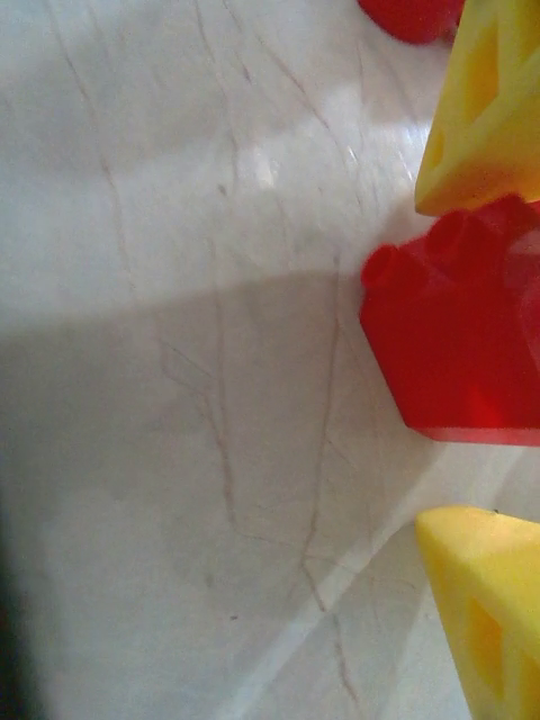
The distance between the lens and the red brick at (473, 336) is 7 cm.
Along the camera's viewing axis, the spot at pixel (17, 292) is 6 cm out.
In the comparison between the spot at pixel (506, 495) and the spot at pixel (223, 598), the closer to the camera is the spot at pixel (223, 598).
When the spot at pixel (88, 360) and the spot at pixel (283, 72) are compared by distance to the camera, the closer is the spot at pixel (88, 360).
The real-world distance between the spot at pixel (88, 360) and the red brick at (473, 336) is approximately 6 cm.
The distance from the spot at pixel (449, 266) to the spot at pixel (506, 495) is 7 cm.
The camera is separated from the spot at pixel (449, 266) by 7 cm.
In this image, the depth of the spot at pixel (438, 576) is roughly 8 cm.
